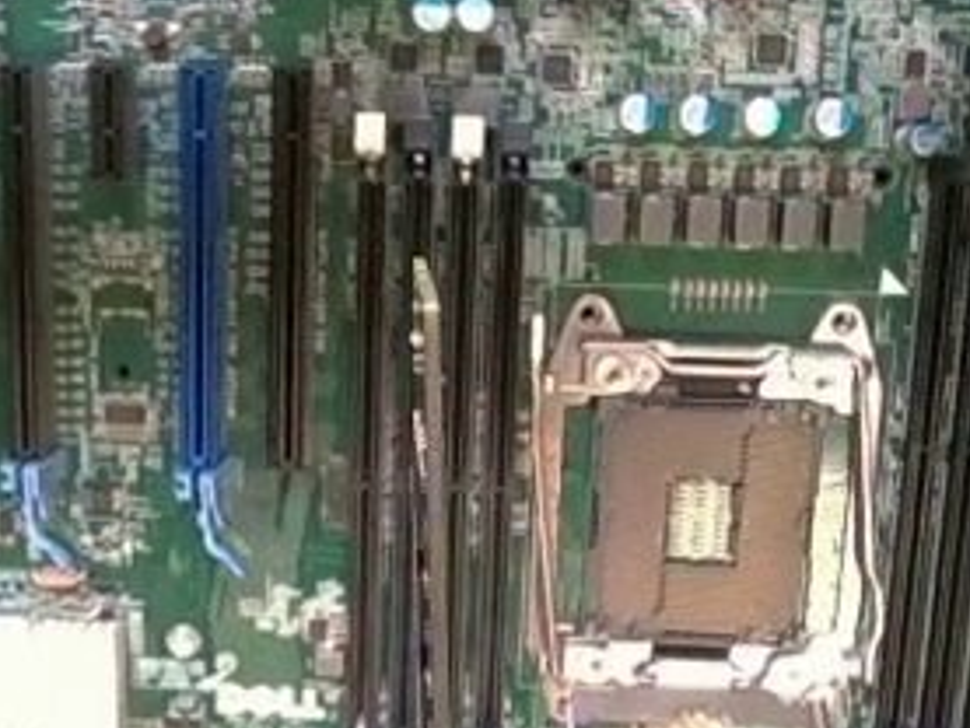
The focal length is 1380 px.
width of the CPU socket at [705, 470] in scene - 8 cm
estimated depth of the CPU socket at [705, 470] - 31 cm
